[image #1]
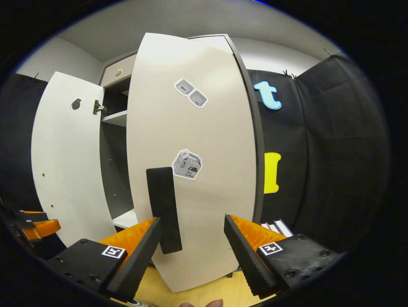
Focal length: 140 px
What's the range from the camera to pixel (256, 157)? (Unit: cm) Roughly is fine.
28
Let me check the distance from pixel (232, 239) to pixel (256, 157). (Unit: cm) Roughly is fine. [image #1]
21
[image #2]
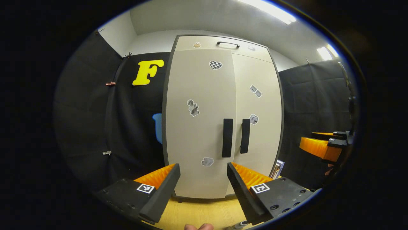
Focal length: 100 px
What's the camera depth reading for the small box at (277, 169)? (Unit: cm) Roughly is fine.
45
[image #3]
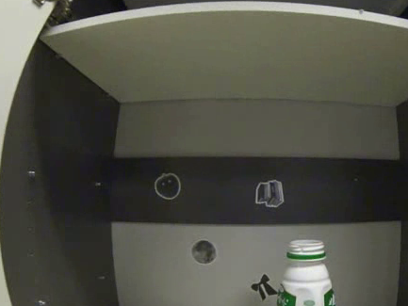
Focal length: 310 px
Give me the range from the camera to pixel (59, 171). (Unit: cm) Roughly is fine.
36
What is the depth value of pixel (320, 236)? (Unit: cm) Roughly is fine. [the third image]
44
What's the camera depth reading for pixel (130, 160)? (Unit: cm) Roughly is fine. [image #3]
52
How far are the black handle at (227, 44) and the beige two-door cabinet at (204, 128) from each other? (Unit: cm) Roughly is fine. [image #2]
47
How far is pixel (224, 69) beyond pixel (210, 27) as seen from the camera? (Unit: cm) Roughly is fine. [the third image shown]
10
